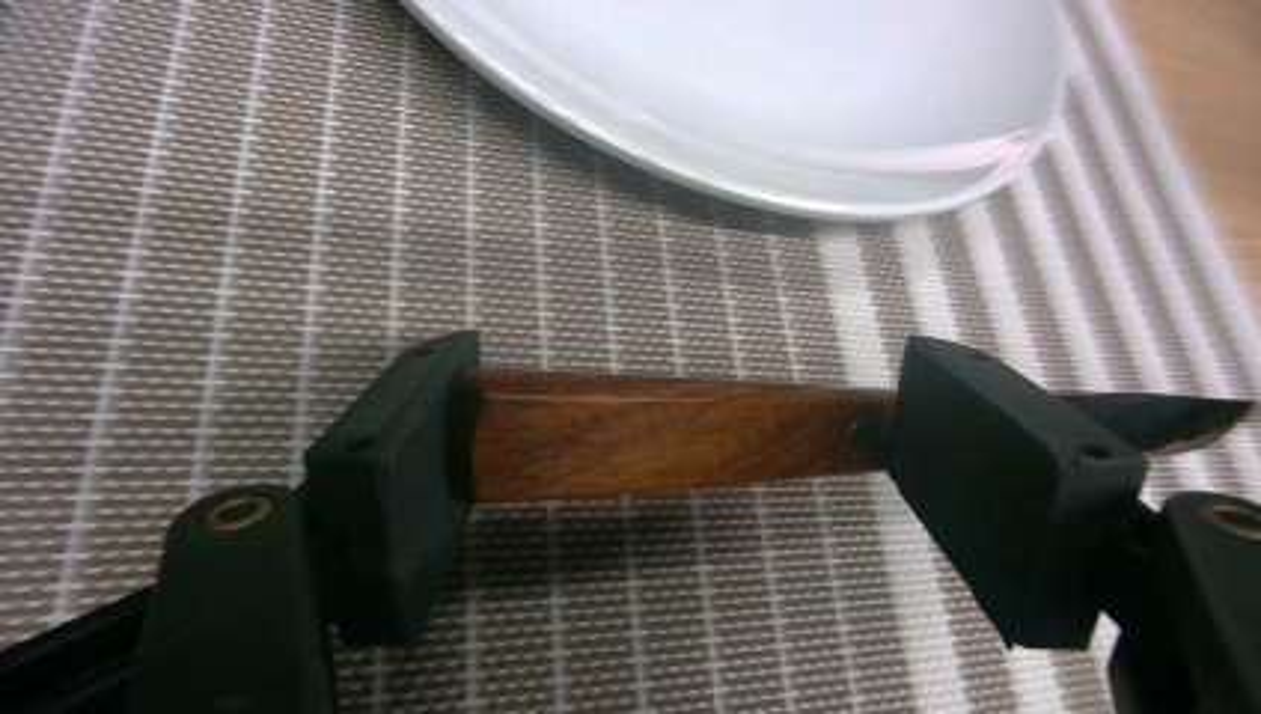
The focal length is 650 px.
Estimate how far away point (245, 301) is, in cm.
10.2
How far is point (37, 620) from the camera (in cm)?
8.1
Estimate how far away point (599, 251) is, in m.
0.126
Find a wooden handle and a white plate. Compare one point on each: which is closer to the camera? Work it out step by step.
Wooden handle: at (581, 435), depth ≈ 8.1 cm
White plate: at (863, 111), depth ≈ 16.1 cm
Comparison: 8.1 < 16.1
Closer to the camera: wooden handle
